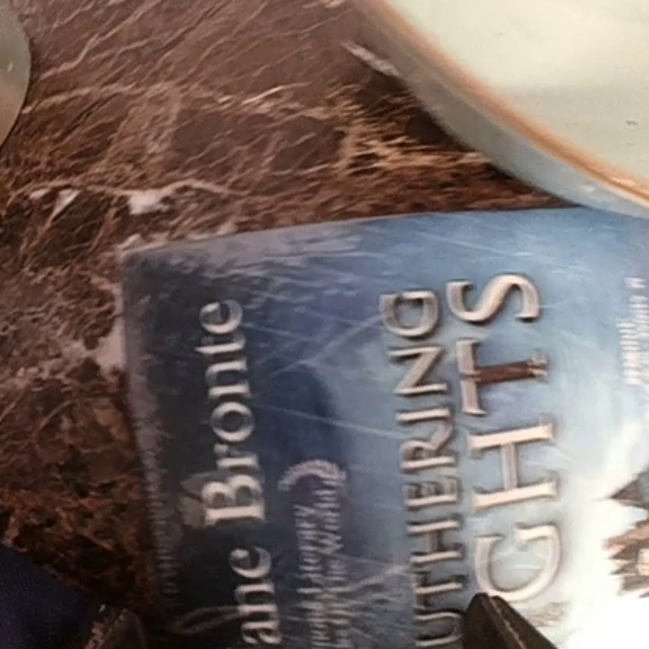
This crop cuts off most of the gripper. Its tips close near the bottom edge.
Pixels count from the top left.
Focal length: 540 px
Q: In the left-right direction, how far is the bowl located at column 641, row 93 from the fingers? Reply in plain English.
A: To line the gripper up with the bowl located at column 641, row 93, it needs to move 7.8 cm to the right.
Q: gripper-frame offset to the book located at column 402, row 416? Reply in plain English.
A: The move that takes the tool tip to the book located at column 402, row 416, in its own frame, is 1.8 cm to the right, 3.4 cm up and 2.4 cm forward.
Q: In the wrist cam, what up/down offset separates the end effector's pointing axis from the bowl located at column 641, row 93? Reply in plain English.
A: The TCP, moving up or down in the tool frame to center on the bowl located at column 641, row 93, needs to go 10.1 cm up.
